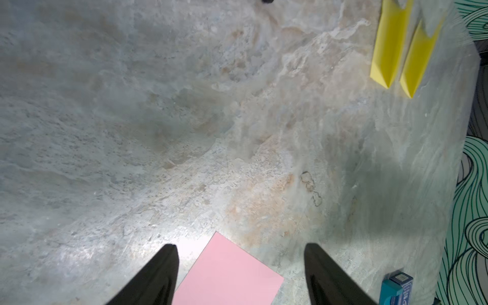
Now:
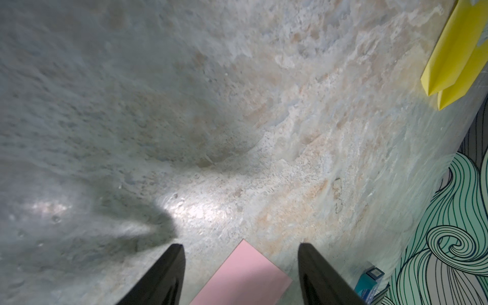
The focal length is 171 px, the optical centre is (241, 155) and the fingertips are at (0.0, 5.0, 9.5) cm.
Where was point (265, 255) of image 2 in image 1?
[243, 248]
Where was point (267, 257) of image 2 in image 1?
[245, 249]
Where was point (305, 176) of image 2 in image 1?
[267, 171]
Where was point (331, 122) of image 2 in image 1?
[279, 124]
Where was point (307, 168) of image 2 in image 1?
[266, 164]
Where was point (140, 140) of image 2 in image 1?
[118, 152]
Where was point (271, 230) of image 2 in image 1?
[243, 222]
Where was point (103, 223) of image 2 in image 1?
[98, 211]
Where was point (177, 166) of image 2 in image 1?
[148, 168]
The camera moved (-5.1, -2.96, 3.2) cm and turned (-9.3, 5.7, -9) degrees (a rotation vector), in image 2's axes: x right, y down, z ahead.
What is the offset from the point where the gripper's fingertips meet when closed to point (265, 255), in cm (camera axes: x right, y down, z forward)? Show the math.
Match in image 1: (243, 248)
Lens distortion: small
Corrected for the turn = (243, 248) rotated by (9.3, -5.7, 9) degrees = (215, 213)
Shift in x = 215 - 265 = -50 px
Pixels from centre = 215 - 241 = -26 px
Depth = (focal length × move right - pixels from centre × move ahead) / shift = (171 × (-5.1) - (-26) × 3.2) / (-50) = (-872.1 - (-83.2)) / (-50) = -788.9 / (-50) = 15.8 cm
Right of the camera ≈ 2.3 cm
Down from the camera ≈ 8.7 cm
From the fingertips = (right, down, depth) - fingertips = (2.3, 8.7, 15.8) - (0.0, 5.0, 9.5) = (2.3, 3.7, 6.3) cm
Between the fingers? no
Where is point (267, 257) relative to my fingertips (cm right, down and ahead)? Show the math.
Match in image 1: (245, 249)
Lens distortion: small
Corrected for the turn = (245, 249) rotated by (9.3, -5.7, 9) degrees = (217, 214)
Shift in x = 217 - 267 = -50 px
Pixels from centre = 217 - 241 = -24 px
Depth = (focal length × move right - pixels from centre × move ahead) / shift = (171 × (-5.1) - (-24) × 3.2) / (-50) = (-872.1 - (-76.8)) / (-50) = -795.3 / (-50) = 15.9 cm
Right of the camera ≈ 2.4 cm
Down from the camera ≈ 8.9 cm
From the fingertips = (right, down, depth) - fingertips = (2.4, 8.9, 15.9) - (0.0, 5.0, 9.5) = (2.4, 3.9, 6.4) cm
Between the fingers? no
